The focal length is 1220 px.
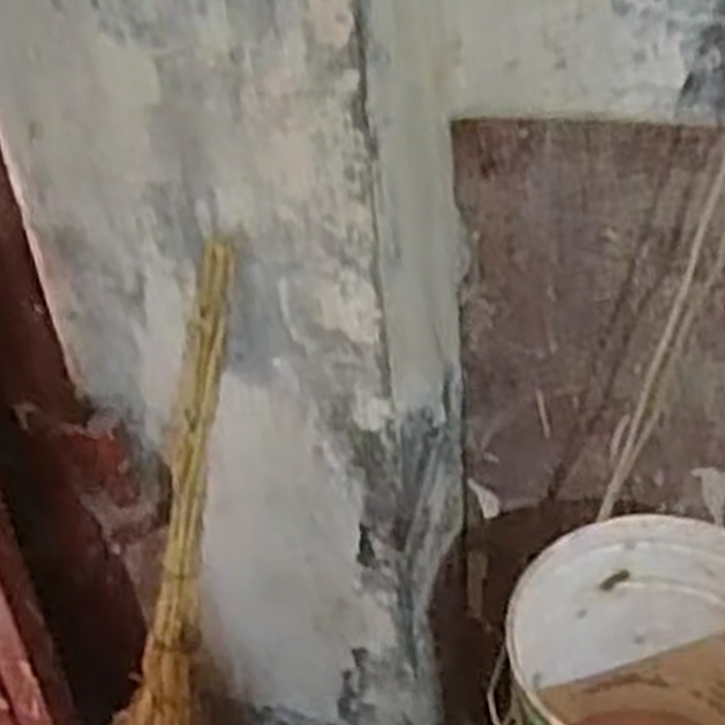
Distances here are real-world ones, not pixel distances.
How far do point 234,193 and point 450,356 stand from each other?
1.142 feet

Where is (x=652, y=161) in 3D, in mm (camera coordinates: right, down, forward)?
(288, -200, 1188)

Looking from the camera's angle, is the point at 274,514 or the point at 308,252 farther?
the point at 274,514

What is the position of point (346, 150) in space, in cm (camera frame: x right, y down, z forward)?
(-1.4, -18.4, 104.9)

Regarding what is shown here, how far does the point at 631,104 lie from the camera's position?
1.168 m

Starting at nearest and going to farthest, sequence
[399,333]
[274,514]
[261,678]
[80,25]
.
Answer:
[80,25], [399,333], [274,514], [261,678]

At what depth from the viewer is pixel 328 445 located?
1288mm

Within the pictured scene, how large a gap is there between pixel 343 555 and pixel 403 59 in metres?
0.577

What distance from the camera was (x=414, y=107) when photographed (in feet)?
3.655

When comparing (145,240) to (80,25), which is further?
(145,240)

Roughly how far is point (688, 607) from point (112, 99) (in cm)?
80.1

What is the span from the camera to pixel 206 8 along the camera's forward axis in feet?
3.357

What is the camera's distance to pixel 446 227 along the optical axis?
127.7 cm

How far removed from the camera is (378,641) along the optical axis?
56.91 inches

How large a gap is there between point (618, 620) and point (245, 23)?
0.757 meters

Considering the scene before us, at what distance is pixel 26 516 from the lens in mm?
1432

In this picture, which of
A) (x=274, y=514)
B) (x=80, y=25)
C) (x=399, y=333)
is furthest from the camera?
(x=274, y=514)

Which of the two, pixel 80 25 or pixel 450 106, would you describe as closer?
pixel 80 25

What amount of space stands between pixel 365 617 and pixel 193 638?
228 mm

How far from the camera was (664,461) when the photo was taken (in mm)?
1385

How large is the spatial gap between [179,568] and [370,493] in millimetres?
214

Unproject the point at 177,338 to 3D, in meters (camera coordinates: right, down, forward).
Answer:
(-0.190, -0.025, 1.267)

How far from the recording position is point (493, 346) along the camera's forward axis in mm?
1374
